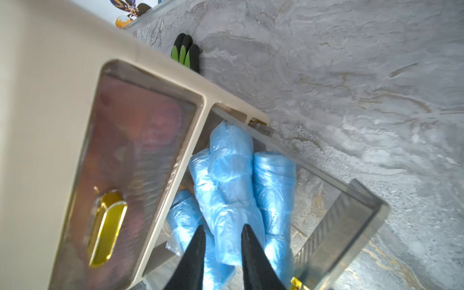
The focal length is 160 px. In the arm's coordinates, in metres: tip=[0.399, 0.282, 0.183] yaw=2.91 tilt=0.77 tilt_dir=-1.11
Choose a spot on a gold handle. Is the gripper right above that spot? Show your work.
Gold handle: at (112, 208)
Where the gripper would land: (249, 217)
Error right in the image ≈ -0.056 m
Error up in the image ≈ 0.014 m
Image right, in the arm's axes = (cos(yaw), sin(yaw)) = (cos(2.91), sin(2.91)) = (-0.973, 0.230)
Image up, in the arm's axes = (-sin(yaw), cos(yaw)) = (-0.230, -0.973)
Move = error right · image right + error up · image up = -0.056 · (-0.973, 0.230) + 0.014 · (-0.230, -0.973) = (0.051, -0.027) m
Goal = tip + move = (0.399, 0.282) + (0.051, -0.027) = (0.450, 0.255) m
Distance to move = √(0.051² + (-0.027)²) = 0.058 m
Lined up (within 0.02 m)? 0.058 ≥ 0.02, so no
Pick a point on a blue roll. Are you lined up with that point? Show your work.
Blue roll: at (184, 214)
Where the gripper would land: (249, 217)
Error right in the image ≈ -0.086 m
Error up in the image ≈ -0.017 m
Image right, in the arm's axes = (cos(yaw), sin(yaw)) = (cos(2.91), sin(2.91)) = (-0.973, 0.230)
Image up, in the arm's axes = (-sin(yaw), cos(yaw)) = (-0.230, -0.973)
Move = error right · image right + error up · image up = -0.086 · (-0.973, 0.230) + (-0.017) · (-0.230, -0.973) = (0.088, -0.003) m
Goal = tip + move = (0.399, 0.282) + (0.088, -0.003) = (0.487, 0.279) m
Distance to move = √(0.088² + (-0.003)²) = 0.088 m
Lined up (within 0.02 m)? 0.088 ≥ 0.02, so no
